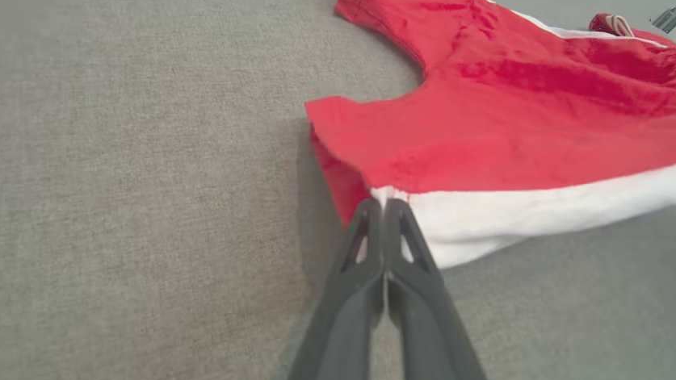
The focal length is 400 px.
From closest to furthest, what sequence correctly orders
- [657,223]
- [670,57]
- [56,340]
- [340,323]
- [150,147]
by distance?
1. [340,323]
2. [56,340]
3. [150,147]
4. [657,223]
5. [670,57]

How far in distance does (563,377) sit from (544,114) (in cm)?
16.5

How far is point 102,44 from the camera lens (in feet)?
0.728

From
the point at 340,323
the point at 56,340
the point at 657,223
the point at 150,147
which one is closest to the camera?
the point at 340,323

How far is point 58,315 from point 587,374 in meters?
0.249

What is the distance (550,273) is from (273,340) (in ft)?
0.527

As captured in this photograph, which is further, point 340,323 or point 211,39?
point 211,39

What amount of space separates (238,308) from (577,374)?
0.181 m

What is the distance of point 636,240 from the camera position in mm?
254

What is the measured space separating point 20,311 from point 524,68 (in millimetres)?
298

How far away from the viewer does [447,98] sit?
0.246 meters

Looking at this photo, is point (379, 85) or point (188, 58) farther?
point (379, 85)

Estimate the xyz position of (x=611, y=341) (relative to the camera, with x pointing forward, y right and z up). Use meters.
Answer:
(0.214, 0.162, -0.091)

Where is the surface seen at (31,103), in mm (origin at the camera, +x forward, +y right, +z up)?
(194, -139, 40)

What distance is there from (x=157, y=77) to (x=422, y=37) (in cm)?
17.7

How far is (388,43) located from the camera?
0.286 metres

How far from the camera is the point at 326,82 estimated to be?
24.7 cm

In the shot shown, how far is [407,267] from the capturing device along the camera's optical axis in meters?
0.080

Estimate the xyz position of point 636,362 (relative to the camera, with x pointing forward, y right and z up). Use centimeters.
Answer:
(21.4, 18.0, -10.6)

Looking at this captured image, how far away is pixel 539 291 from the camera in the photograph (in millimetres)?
212

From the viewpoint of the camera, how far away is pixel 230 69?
23.3 centimetres

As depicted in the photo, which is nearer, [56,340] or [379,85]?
[56,340]

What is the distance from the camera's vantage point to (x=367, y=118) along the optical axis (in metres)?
0.218
